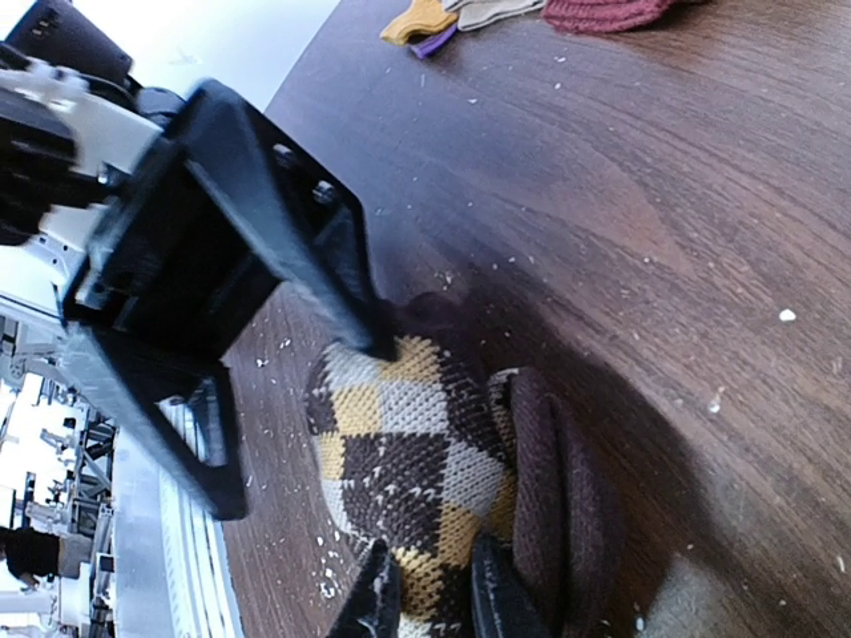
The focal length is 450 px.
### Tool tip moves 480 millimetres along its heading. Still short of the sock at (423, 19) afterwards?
Nope

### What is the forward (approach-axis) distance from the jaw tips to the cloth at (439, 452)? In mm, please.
Approx. 7 millimetres.

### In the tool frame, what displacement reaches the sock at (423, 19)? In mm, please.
7 millimetres left, 158 millimetres up, 214 millimetres forward.

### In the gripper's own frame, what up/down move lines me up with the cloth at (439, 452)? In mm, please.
27 millimetres up.

